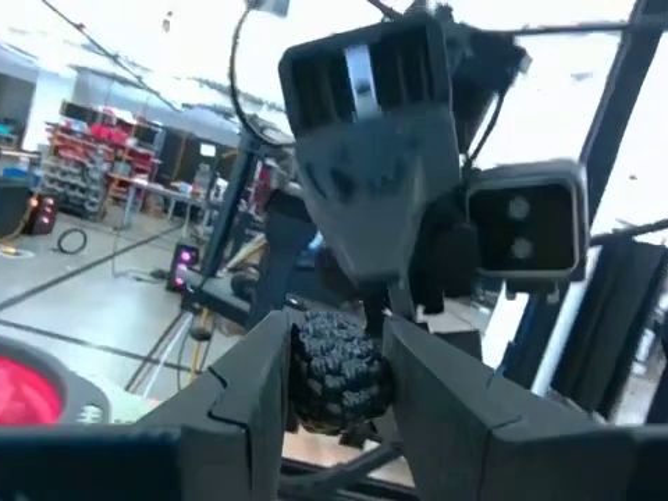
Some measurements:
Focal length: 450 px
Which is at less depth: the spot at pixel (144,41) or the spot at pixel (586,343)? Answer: Looks like the spot at pixel (586,343).
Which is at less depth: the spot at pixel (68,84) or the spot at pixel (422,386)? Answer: Looks like the spot at pixel (422,386).
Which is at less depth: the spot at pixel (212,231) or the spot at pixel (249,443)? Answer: Looks like the spot at pixel (249,443).
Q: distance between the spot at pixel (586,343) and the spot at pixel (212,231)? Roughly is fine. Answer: Just about 364cm.
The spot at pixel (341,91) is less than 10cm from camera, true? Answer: nope
